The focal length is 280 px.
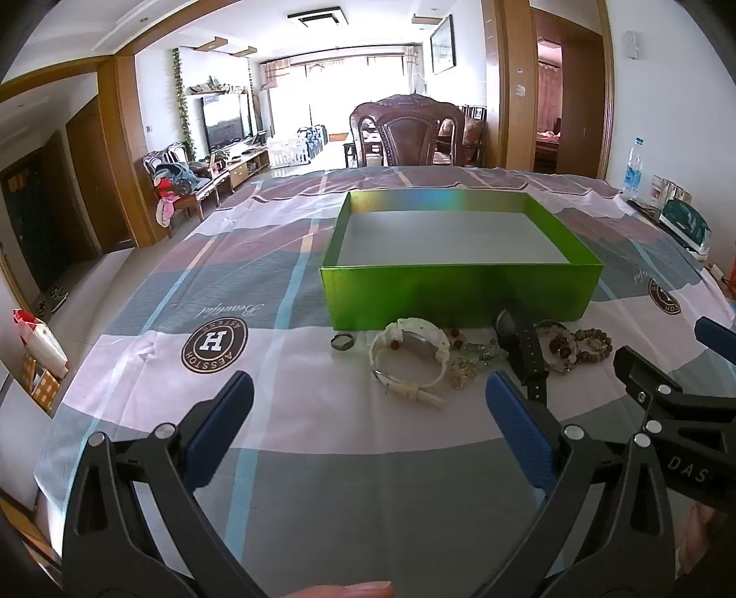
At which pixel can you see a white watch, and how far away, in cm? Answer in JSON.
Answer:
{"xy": [412, 356], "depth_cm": 24.2}

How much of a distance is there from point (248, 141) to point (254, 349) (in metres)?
5.311

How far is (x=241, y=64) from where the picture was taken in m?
3.569

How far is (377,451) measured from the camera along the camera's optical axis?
0.176m

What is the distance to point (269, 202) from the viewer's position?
0.597m

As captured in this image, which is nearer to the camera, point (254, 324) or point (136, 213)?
point (254, 324)

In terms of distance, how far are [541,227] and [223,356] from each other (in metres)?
0.423

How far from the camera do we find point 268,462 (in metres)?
0.169

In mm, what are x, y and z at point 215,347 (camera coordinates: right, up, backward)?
(-159, -58, -261)

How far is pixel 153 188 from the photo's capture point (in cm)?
226.1

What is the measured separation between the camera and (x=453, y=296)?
9.32 inches

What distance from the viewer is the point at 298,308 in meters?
0.304

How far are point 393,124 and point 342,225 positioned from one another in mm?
837

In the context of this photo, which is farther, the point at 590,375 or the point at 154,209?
the point at 154,209

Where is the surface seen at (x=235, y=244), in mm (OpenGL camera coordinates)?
(-228, 81, -445)

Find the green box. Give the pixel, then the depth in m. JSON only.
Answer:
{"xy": [460, 290], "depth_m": 0.232}

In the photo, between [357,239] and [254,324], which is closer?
[254,324]

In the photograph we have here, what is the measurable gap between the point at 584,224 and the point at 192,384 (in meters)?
0.666

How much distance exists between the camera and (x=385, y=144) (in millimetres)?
992

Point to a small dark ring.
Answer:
(343, 342)

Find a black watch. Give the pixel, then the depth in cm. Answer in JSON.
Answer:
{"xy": [522, 340], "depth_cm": 20.1}
